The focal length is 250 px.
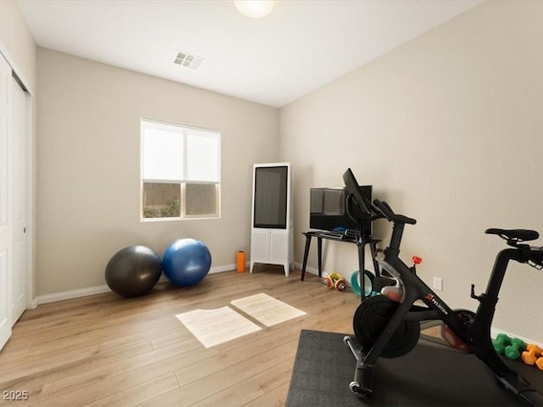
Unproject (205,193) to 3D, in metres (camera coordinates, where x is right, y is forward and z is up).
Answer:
(-1.11, 4.29, 0.17)

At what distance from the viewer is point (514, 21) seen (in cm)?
202

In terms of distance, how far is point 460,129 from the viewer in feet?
7.74

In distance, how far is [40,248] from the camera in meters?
3.05

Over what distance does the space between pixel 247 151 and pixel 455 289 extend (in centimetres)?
356

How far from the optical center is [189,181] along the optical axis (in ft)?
13.6

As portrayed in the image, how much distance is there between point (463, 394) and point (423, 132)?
2.29 metres

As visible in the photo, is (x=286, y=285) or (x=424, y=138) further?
(x=286, y=285)

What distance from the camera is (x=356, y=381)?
62.0 inches

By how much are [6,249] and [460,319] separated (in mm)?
3576

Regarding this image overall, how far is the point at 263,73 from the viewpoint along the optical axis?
357 cm

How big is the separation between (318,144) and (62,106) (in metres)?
3.40

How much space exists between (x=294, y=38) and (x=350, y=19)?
61 cm

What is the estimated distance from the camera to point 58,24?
267 cm

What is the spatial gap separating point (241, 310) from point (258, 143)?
295 centimetres

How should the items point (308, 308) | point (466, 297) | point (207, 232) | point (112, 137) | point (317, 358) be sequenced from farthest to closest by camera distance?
point (207, 232) → point (112, 137) → point (308, 308) → point (466, 297) → point (317, 358)

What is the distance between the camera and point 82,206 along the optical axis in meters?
3.26

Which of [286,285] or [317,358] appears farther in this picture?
[286,285]

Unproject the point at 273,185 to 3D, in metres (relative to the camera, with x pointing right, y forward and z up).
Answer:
(0.05, 4.18, 0.29)

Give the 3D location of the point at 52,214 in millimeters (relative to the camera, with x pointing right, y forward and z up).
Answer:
(-2605, 3106, -131)

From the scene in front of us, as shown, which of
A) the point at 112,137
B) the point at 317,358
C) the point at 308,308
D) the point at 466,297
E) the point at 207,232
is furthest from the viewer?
the point at 207,232

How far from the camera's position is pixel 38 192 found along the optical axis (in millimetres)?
3035

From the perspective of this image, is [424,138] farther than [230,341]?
Yes
